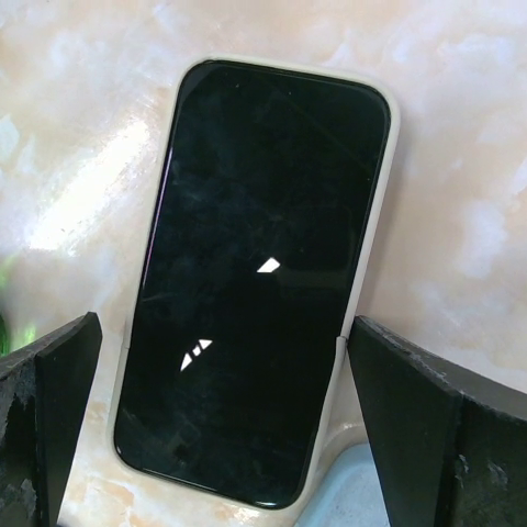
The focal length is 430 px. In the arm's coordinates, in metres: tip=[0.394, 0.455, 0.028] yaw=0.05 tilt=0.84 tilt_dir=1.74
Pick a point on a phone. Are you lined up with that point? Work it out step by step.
Phone: at (275, 172)
Spot straight below the gripper: (224, 325)
Error right in the picture ≈ 0.017 m
Error up in the picture ≈ 0.051 m
Picture right, in the arm's axes = (cos(yaw), sin(yaw)) = (cos(0.05), sin(0.05)) = (0.999, 0.050)
Picture up, in the arm's axes = (-sin(yaw), cos(yaw)) = (-0.050, 0.999)
Move = error right × picture right + error up × picture up = 0.017 × (0.999, 0.050) + 0.051 × (-0.050, 0.999) = (0.014, 0.052) m
New position = tip + move = (0.394, 0.455) + (0.014, 0.052) = (0.408, 0.507) m
Distance to move = √(0.014² + 0.052²) = 0.054 m
Lined up (within 0.02 m)? 0.054 ≥ 0.02, so no
